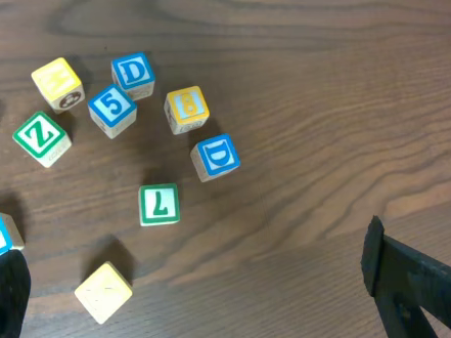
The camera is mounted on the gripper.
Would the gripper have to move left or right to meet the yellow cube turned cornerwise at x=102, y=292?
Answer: left
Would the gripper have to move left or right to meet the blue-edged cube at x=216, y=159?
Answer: right
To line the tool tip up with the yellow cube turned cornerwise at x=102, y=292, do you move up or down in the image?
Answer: down
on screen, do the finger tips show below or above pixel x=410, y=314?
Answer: above
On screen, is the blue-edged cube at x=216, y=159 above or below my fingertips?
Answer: above
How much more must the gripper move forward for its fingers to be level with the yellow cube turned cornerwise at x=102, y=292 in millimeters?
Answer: ~103 mm
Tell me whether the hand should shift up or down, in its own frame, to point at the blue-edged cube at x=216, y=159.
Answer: down
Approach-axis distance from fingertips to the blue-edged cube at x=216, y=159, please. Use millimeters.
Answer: ~183 mm
